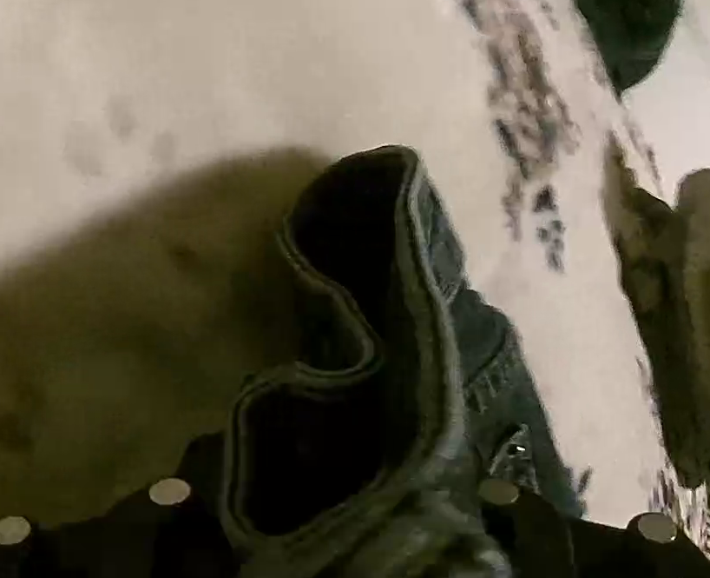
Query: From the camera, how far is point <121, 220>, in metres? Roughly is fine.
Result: About 0.12 m.
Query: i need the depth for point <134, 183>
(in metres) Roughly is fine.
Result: I'd say 0.12 m.
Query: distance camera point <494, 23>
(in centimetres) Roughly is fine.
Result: Estimated at 35 cm.
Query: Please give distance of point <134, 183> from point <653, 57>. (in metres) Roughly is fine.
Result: Around 1.29 m, point to point.
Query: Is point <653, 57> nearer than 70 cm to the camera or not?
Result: no
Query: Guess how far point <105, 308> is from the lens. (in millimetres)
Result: Somewhere near 116 mm.
